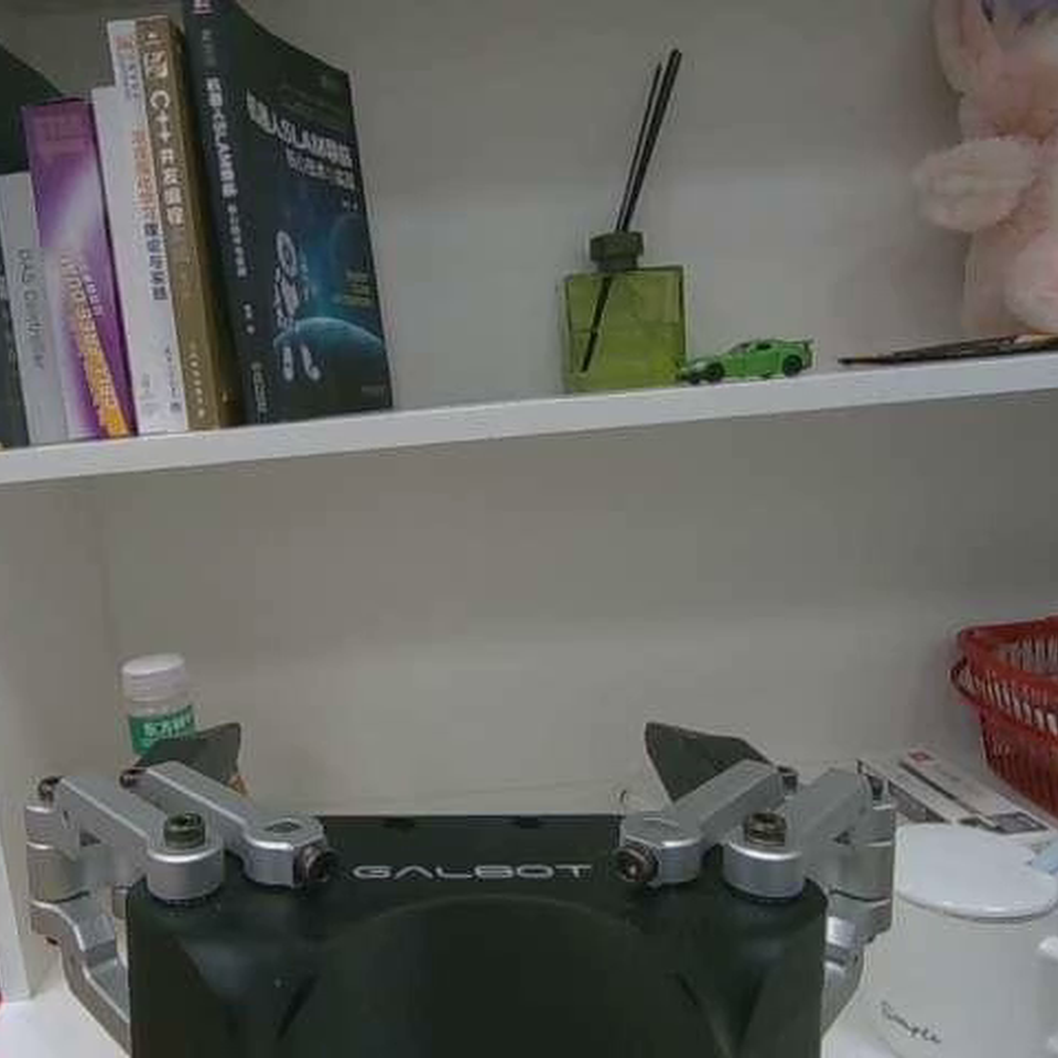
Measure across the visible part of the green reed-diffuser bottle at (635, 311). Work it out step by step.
Real size ≈ 8.9 cm
Endpoints: (565, 311), (684, 311)
Size in the image = 684 - 565 = 119 px
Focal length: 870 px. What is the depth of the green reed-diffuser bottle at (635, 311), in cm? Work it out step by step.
Depth = focal length * real size / size in the image = 870 * 8.9 / 119 = 65.1 cm
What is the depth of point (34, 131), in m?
0.515
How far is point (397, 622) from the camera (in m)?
0.742
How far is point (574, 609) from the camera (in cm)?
73.8
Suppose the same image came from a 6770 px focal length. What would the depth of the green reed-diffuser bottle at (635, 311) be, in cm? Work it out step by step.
Depth = focal length * real size / size in the image = 6770 * 8.9 / 119 = 506.3 cm
